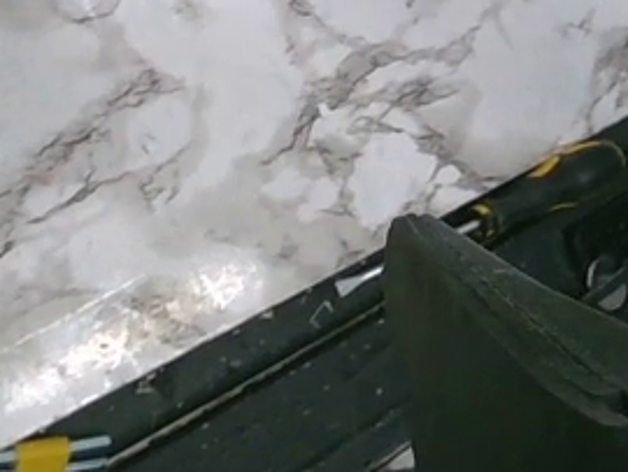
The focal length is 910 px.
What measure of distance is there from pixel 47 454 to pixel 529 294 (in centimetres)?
29.4

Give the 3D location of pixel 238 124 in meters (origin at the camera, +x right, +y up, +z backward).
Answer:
(-0.035, 0.051, -0.411)

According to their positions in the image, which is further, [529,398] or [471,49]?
[471,49]

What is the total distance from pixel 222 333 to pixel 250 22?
0.468 feet

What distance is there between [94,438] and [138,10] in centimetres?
18.1

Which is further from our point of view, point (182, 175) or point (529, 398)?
point (182, 175)

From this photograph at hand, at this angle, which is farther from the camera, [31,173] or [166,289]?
[166,289]

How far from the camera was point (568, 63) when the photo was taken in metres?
0.537

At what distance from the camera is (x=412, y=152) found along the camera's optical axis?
0.468 metres

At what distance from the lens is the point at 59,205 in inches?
14.24

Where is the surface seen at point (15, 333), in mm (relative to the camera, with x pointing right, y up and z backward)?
(-116, -38, -350)

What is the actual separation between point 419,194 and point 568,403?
38.6 cm

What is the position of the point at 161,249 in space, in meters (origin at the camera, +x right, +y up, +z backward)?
(-0.065, -0.006, -0.387)

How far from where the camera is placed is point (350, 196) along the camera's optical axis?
444mm

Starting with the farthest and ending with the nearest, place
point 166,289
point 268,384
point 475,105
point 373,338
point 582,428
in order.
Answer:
point 475,105
point 373,338
point 268,384
point 166,289
point 582,428

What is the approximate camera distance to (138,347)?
1.243 ft

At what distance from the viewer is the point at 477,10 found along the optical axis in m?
0.499

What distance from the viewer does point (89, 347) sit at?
0.367 m

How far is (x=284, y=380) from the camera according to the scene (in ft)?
1.382

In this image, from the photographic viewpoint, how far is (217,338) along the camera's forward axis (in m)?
0.404

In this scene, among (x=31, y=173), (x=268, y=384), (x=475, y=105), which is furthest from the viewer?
(x=475, y=105)

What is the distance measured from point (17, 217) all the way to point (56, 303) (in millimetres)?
38

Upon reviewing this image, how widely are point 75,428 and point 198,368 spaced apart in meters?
0.058
